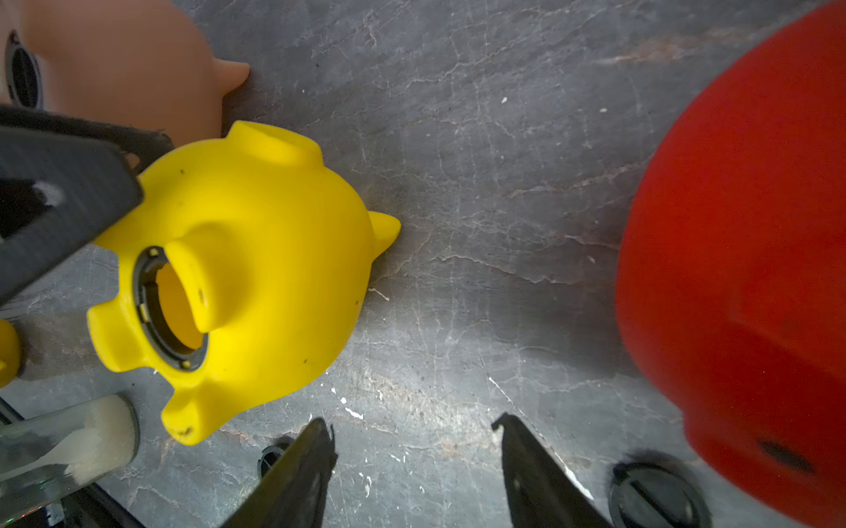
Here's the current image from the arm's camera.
Checking alignment with the red piggy bank located at (x=741, y=274): does the arm go left or right?
(a) right
(b) left
a
distance camera the red piggy bank located at (x=741, y=274)
(a) 6 centimetres
(b) 2 centimetres
(c) 1 centimetre
(d) 3 centimetres
a
